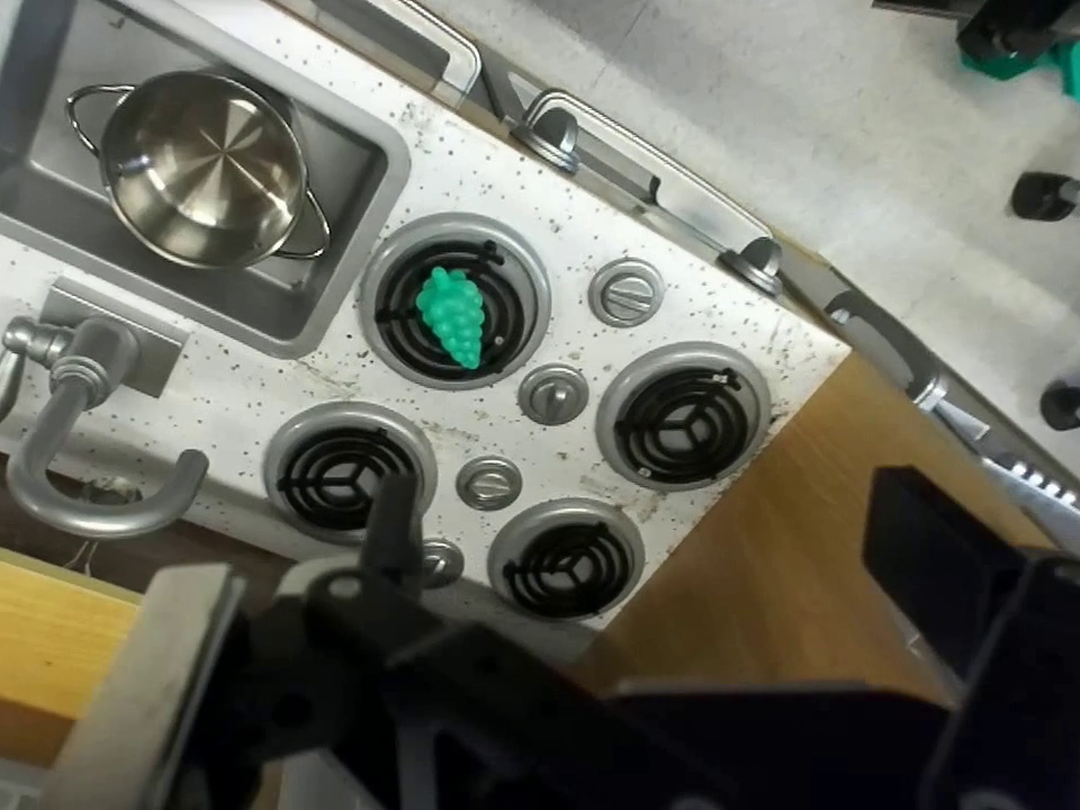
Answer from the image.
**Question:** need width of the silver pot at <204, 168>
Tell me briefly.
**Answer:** The real width of the silver pot at <204, 168> is roughly 12.7 cm.

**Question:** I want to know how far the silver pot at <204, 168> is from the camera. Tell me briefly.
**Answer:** The distance between the lens and the silver pot at <204, 168> is 55.9 cm.

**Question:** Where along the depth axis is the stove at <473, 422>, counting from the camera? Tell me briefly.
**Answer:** The estimated depth of the stove at <473, 422> from the camera is 62.4 cm.

